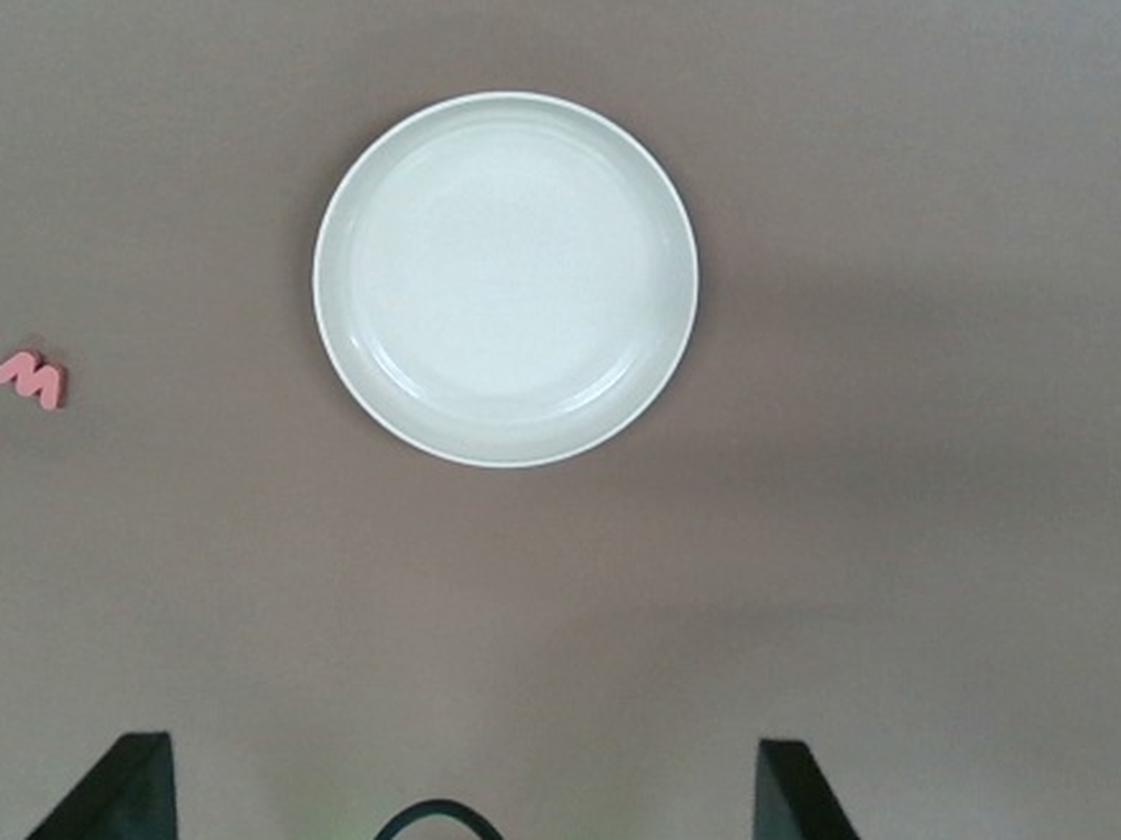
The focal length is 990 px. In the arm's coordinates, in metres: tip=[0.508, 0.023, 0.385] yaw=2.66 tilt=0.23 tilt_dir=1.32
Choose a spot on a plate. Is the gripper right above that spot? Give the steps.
Plate: at (509, 256)
Going straight down, the gripper lands at: (472, 274)
Offset right in the picture ≈ 0.020 m
Offset up in the picture ≈ 0.009 m
Picture right, in the arm's axes = (cos(yaw), sin(yaw)) = (cos(2.66), sin(2.66)) = (-0.886, 0.463)
Picture up, in the arm's axes = (-sin(yaw), cos(yaw)) = (-0.463, -0.886)
Move = offset right × picture right + offset up × picture up = 0.020 × (-0.886, 0.463) + 0.009 × (-0.463, -0.886) = (-0.022, 0.001) m
Target = tip + move = (0.508, 0.023) + (-0.022, 0.001) = (0.486, 0.024) m
Distance to move = √((-0.022)² + 0.001²) = 0.022 m
Lined up (within 0.02 m)? 0.022 ≥ 0.02, so no
